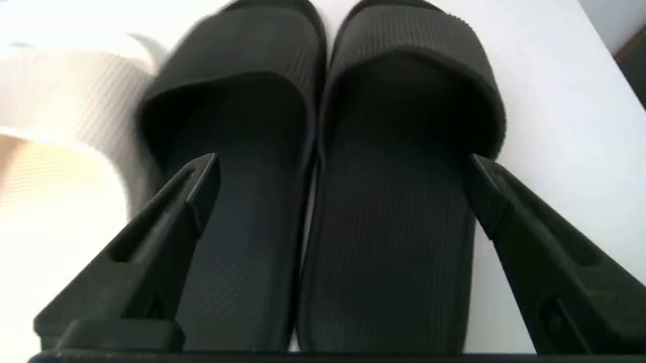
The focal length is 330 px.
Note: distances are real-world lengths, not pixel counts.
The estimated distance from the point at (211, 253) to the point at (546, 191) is 8.4 inches.
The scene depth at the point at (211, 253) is 7.2 inches.
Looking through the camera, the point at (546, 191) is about 8.4 inches away.
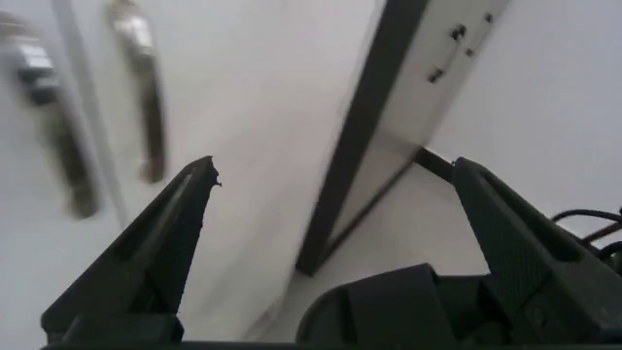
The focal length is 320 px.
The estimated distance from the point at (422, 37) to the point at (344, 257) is 23.4 inches.
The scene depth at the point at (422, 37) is 18.0 inches.
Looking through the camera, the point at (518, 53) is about 34.1 inches away.
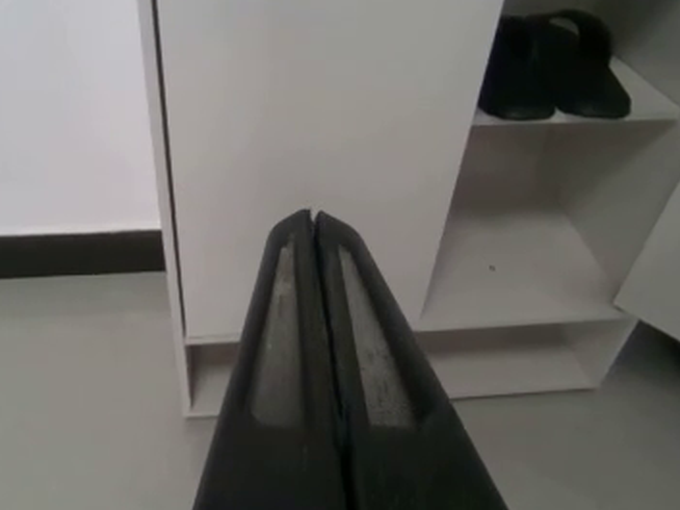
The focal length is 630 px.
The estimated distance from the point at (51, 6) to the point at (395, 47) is 13.5 inches.
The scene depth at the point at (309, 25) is 14.9 inches.
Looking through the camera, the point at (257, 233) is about 18.5 inches away.
